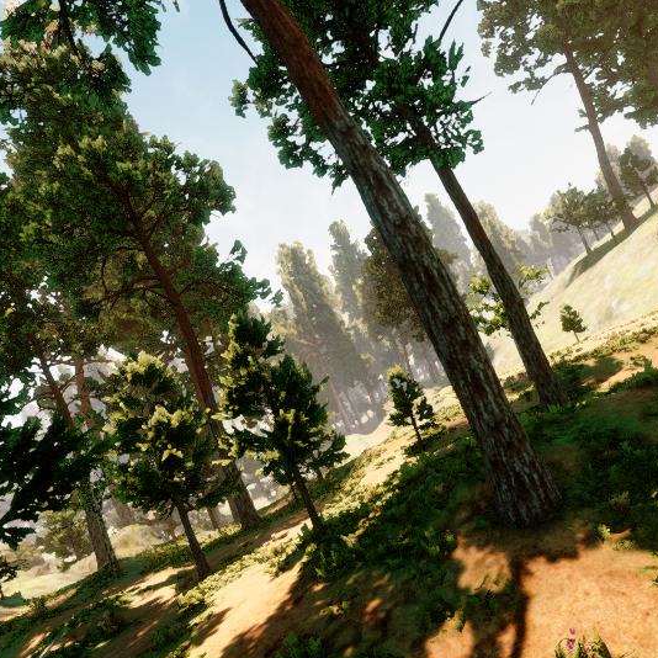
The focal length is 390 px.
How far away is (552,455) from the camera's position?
7699mm

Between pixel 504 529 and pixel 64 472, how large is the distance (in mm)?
9010

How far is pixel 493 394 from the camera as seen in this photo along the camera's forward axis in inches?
246

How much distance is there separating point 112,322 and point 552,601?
5300cm

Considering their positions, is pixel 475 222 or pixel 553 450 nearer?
pixel 553 450

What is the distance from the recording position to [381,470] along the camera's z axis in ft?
49.1

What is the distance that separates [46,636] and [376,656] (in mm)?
16530

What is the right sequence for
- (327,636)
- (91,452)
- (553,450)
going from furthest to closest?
(91,452) > (553,450) > (327,636)

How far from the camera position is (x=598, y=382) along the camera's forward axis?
45.9 ft

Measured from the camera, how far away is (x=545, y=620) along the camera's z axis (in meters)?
4.38

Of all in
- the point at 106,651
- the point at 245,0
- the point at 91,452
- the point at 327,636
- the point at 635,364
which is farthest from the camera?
the point at 635,364

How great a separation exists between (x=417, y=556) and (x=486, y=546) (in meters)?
1.31

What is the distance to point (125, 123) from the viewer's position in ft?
61.3

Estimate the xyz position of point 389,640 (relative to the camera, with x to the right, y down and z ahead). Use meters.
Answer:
(0.86, 4.41, 5.32)

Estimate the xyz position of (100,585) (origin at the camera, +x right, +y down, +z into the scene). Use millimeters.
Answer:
(-10537, 11880, 17452)

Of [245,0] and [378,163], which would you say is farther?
[245,0]

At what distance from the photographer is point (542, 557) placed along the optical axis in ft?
17.4

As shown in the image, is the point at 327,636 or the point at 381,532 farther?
the point at 381,532

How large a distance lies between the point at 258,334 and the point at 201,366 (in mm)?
12030

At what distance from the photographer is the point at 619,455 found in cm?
664

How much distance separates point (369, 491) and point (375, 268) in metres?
41.3

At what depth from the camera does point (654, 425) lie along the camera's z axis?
7046 millimetres

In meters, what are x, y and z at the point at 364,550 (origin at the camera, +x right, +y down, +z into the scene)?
(0.70, 4.42, 7.59)
